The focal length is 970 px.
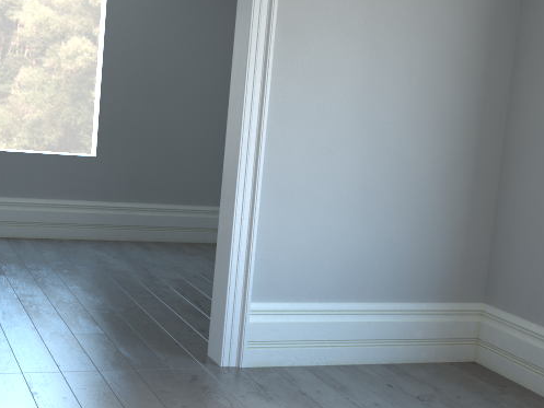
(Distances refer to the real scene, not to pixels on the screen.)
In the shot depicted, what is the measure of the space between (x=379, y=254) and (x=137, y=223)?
4.03m

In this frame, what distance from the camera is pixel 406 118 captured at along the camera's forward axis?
548 cm

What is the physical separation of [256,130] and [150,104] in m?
4.08

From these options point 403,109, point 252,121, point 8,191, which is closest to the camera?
point 252,121

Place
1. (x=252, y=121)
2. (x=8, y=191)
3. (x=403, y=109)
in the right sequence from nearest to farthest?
(x=252, y=121) < (x=403, y=109) < (x=8, y=191)

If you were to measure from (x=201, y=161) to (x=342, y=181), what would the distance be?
407 cm

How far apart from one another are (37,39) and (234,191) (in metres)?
6.45

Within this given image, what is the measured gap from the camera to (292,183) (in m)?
5.27

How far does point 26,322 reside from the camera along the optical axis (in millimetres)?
5820

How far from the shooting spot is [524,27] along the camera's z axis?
18.4 feet

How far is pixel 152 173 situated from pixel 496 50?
430 cm

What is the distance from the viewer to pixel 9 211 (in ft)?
28.4

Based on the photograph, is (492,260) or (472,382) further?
(492,260)

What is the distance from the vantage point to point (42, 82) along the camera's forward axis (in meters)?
11.0

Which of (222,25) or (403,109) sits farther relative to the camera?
(222,25)

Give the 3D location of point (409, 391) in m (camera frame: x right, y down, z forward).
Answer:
(0.73, 0.99, 5.11)

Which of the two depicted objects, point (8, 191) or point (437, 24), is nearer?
point (437, 24)

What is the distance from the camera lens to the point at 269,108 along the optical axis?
16.9 feet

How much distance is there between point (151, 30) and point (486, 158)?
4223mm

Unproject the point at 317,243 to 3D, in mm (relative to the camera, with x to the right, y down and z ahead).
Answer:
(256, 219, 5384)

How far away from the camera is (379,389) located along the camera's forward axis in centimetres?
508

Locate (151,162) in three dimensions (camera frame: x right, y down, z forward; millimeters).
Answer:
(-1127, -389, 9125)

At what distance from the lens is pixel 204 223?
9350 millimetres
